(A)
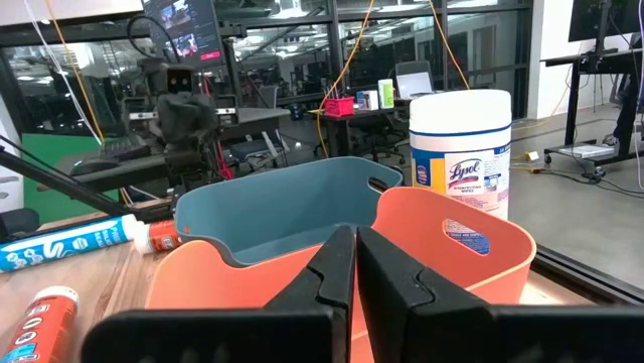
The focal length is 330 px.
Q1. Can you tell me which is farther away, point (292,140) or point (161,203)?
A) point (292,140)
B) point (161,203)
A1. A

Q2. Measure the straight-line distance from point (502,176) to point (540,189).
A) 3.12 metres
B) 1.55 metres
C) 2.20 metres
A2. A

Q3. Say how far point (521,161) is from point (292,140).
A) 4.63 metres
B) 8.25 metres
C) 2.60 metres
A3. C

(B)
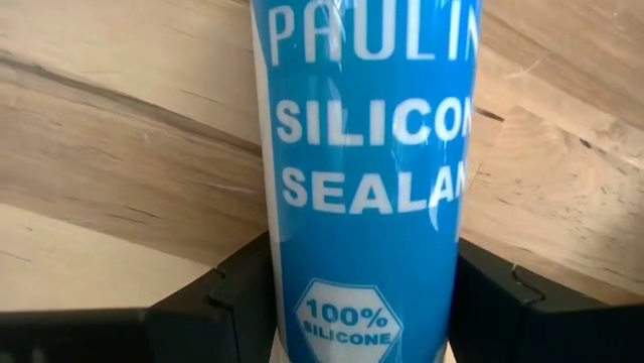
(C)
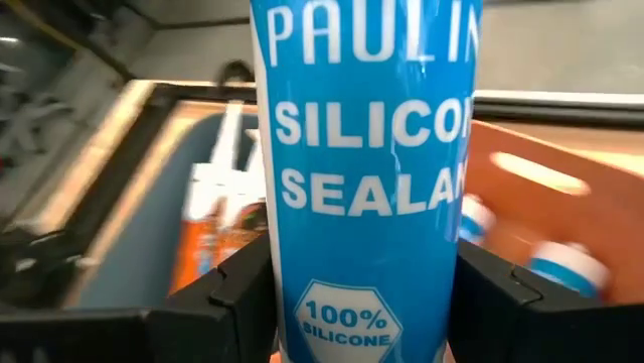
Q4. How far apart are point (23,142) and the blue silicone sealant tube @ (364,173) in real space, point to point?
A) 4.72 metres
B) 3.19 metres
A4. B

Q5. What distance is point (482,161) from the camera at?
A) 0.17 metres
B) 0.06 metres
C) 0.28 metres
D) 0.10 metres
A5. C

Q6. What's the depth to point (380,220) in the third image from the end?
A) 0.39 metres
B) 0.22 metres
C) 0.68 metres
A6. A

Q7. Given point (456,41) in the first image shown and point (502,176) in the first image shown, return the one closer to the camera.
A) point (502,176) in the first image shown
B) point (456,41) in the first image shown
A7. A

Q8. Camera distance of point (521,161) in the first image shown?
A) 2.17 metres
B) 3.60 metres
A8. B

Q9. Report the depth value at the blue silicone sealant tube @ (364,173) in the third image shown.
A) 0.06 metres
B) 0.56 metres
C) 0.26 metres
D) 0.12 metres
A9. A

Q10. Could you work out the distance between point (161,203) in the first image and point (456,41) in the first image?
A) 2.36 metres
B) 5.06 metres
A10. B

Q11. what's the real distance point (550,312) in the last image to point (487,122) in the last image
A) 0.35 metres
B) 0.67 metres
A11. A

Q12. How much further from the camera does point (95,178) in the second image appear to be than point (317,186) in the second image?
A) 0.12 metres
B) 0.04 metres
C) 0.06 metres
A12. B

